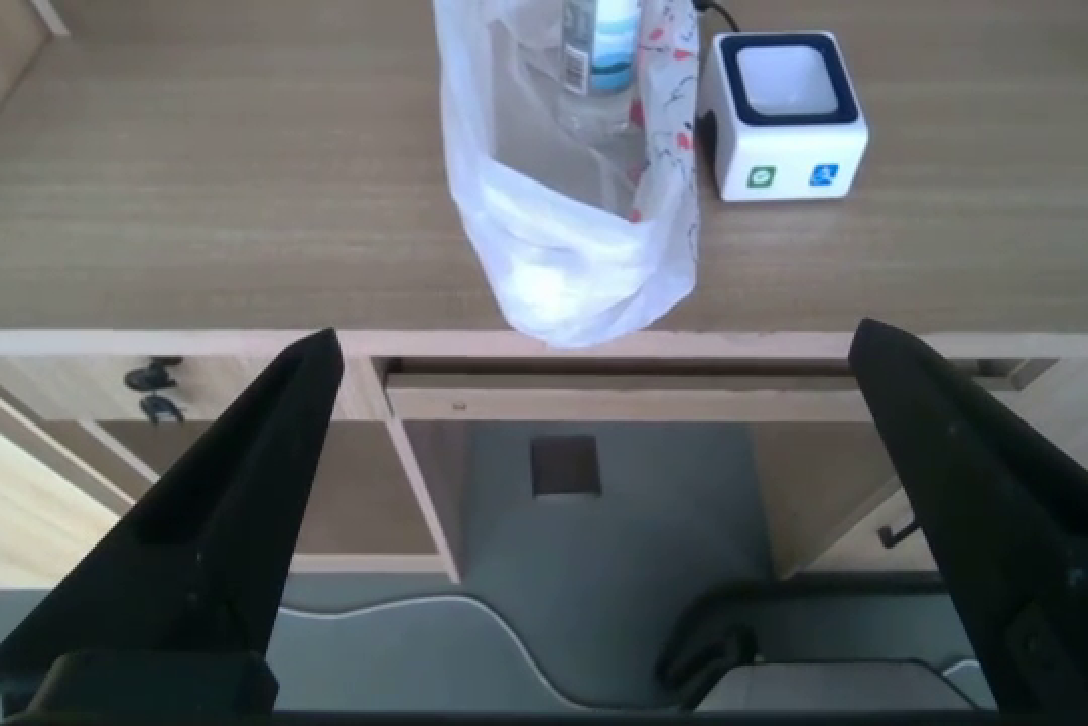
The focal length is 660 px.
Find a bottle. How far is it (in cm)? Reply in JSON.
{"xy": [587, 51], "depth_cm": 45.2}
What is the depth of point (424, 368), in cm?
51.6
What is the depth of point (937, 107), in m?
0.551
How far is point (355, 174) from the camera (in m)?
0.491
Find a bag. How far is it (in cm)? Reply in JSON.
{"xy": [579, 212], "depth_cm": 31.8}
